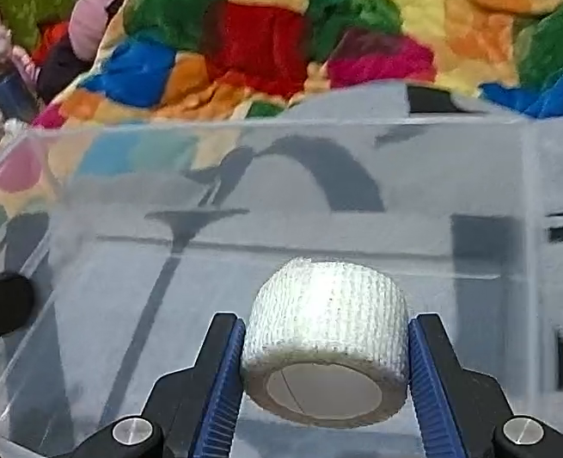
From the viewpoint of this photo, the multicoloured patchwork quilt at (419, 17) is 26.4 inches away.
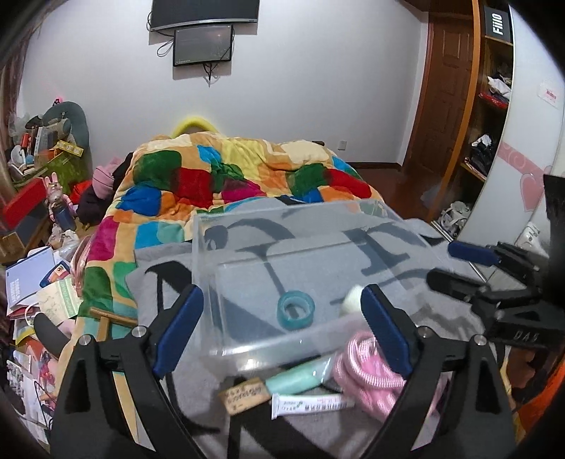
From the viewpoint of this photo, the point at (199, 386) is 5.8 inches away.
